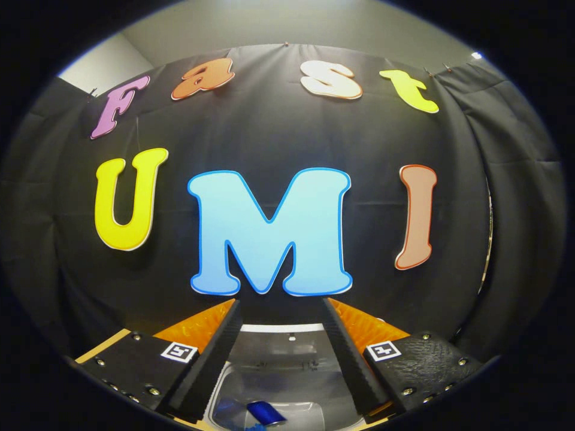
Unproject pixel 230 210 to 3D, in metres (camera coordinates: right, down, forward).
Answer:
(-0.114, -0.012, 0.371)

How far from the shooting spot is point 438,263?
1.340 ft

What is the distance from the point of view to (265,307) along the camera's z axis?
1.217ft

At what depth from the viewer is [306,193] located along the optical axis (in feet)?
1.249

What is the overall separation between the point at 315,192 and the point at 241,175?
6.22 inches

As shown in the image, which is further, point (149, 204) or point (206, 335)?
point (149, 204)

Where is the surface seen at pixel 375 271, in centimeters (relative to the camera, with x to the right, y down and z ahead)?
(20.7, 14.5, 39.5)

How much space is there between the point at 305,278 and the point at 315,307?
99 millimetres

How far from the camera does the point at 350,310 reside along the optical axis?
0.120 meters

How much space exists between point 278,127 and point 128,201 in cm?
43.0

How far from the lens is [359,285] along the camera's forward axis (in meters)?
0.391

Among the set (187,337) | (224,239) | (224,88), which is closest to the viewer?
(187,337)

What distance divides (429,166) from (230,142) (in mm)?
519

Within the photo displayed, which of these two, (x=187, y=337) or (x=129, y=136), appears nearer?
(x=187, y=337)

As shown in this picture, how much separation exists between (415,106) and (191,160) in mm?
688

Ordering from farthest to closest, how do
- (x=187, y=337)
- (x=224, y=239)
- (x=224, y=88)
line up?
(x=224, y=88)
(x=224, y=239)
(x=187, y=337)

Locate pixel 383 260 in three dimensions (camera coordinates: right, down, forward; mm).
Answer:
(223, 117, 396)

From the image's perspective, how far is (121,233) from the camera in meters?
0.346

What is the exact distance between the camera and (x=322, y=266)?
14.24 inches

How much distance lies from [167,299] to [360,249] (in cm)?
48.8

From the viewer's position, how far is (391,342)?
6.6 cm

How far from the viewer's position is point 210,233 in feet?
1.201
